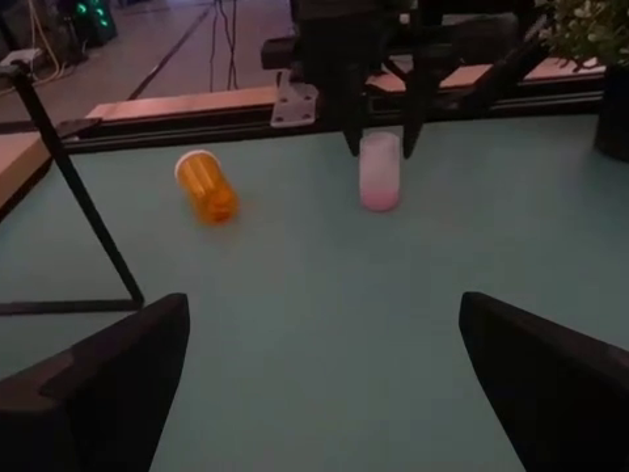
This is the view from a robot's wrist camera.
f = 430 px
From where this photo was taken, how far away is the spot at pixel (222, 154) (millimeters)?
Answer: Roughly 472 millimetres
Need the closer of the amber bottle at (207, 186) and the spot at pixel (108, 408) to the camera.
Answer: The spot at pixel (108, 408)
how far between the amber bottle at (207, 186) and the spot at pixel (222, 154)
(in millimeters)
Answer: Roughly 116 millimetres
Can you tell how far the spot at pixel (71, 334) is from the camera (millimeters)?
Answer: Roughly 295 millimetres
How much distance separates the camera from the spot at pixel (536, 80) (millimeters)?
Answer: Roughly 491 millimetres
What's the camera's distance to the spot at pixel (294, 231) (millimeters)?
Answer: Roughly 360 millimetres
